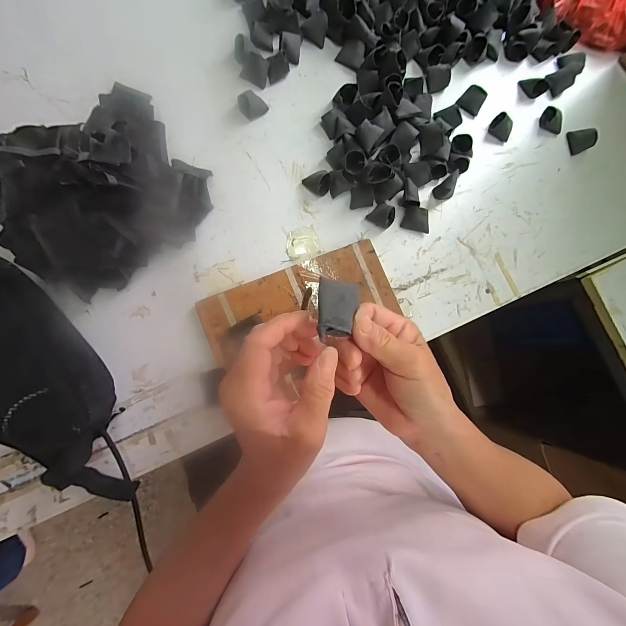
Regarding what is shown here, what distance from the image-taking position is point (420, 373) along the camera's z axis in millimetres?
192

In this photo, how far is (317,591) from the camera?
0.181 metres

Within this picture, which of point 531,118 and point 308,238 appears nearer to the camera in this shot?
point 308,238

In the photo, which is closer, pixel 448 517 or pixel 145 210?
pixel 448 517

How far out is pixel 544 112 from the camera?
19.73 inches

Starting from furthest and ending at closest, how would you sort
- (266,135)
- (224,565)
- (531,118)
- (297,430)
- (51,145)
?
(531,118) > (266,135) > (51,145) > (224,565) > (297,430)

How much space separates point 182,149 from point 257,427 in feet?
1.465

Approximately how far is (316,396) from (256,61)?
52.9 centimetres

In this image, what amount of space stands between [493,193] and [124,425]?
2.190 ft

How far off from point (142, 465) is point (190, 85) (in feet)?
1.893

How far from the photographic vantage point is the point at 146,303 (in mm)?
396

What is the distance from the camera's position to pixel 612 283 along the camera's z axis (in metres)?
0.495

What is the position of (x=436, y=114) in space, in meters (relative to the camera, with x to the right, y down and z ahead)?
(0.212, -0.339, 0.480)

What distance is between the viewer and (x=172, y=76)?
46.0 centimetres

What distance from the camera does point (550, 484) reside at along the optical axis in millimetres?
259

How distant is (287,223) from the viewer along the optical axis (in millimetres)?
431

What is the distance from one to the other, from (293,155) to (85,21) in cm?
42.0

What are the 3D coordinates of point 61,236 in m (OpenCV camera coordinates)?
(-0.284, -0.087, 0.317)

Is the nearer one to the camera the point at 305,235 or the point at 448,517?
the point at 448,517

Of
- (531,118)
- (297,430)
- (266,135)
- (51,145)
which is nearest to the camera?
(297,430)

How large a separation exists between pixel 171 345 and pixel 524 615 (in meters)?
0.416

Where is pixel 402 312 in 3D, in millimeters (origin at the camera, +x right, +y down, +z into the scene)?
(135, -1, 426)

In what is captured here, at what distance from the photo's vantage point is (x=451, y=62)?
492 mm
